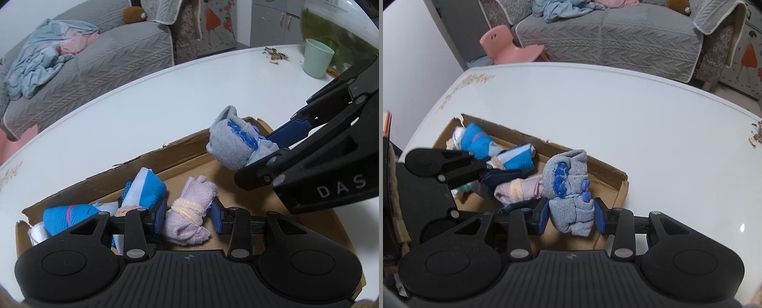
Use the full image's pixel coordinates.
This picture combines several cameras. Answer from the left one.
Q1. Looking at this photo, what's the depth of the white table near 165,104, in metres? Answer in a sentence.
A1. From the viewpoint of this photo, the white table near 165,104 is 0.271 metres away.

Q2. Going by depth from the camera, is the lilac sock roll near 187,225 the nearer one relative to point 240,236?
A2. No.

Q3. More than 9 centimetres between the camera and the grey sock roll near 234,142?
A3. Yes.

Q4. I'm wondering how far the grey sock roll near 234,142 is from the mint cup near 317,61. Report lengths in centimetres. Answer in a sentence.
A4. The mint cup near 317,61 and the grey sock roll near 234,142 sit about 35.5 centimetres from each other.

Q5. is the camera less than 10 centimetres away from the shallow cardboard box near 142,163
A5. No.

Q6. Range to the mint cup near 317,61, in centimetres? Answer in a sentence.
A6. Seen from the camera, the mint cup near 317,61 lies at a depth of 26.7 centimetres.

